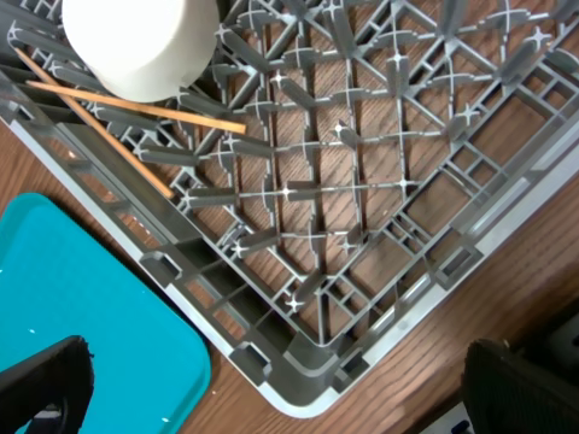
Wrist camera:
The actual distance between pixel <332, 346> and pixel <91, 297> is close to 11 inches.
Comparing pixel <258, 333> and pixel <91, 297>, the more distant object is pixel <91, 297>.
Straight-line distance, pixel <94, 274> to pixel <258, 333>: 9 inches.
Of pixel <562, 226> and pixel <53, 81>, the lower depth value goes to pixel <562, 226>.
